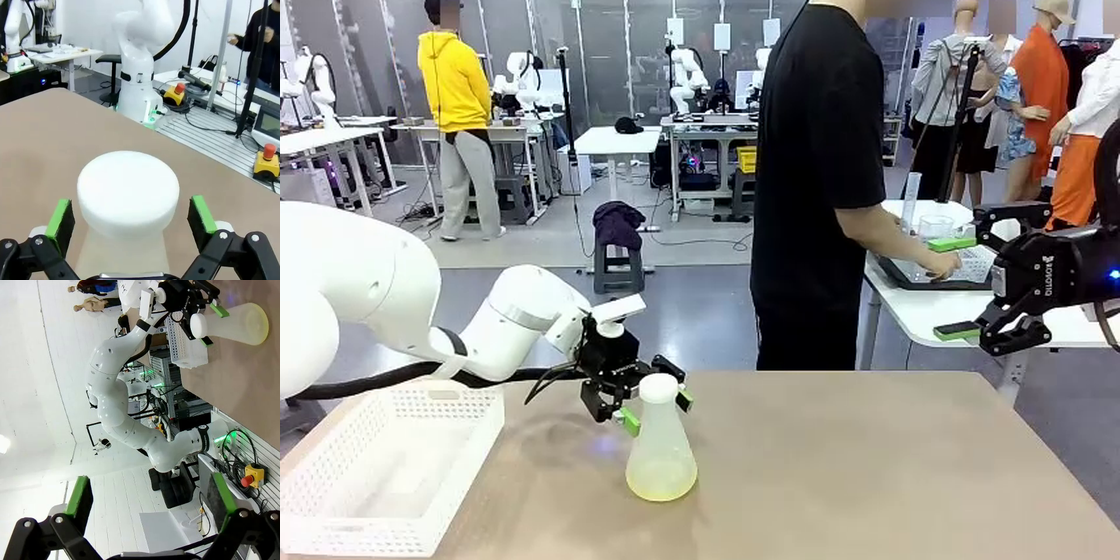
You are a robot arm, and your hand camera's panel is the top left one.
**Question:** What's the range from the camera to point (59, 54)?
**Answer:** 161.0 cm.

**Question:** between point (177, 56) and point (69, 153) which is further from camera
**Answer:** Point (177, 56).

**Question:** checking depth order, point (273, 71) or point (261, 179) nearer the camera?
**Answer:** Point (261, 179).

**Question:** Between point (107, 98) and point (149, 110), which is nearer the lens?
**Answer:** Point (149, 110).

